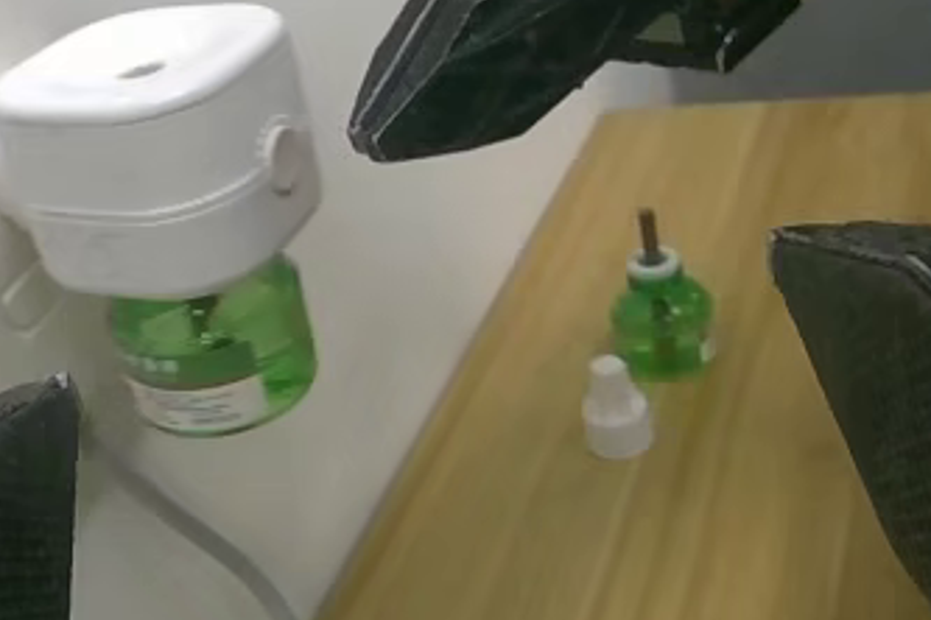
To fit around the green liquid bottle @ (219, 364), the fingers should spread 4.0 cm.
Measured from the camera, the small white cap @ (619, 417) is 43.5 cm away.
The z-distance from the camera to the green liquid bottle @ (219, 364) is 22.7 cm.
